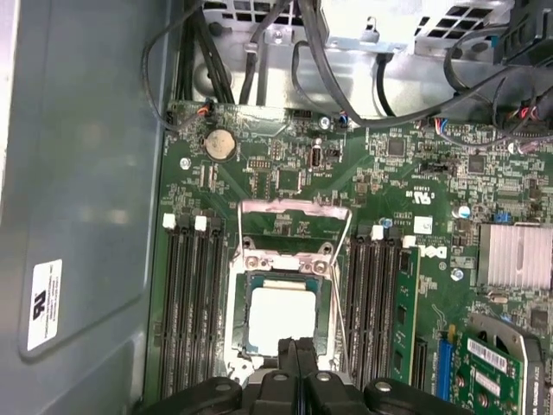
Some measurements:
What's nearer the camera in this picture, the spot at pixel x=428, y=112 or the spot at pixel x=130, y=22?

The spot at pixel x=130, y=22.

Please give distance of the spot at pixel x=30, y=48 from the spot at pixel x=191, y=25. [centimetres]

About 16.4 cm.

I wonder if the spot at pixel x=335, y=134 is further away from the camera than the spot at pixel x=30, y=48. (Y/N)

Y.

Say how far the spot at pixel x=428, y=112 is from the spot at pixel x=454, y=249. [centimetres]

About 9.6 cm.

How far off is the spot at pixel x=191, y=25 from whoever took this picture in centimetres?

About 24.9 cm.

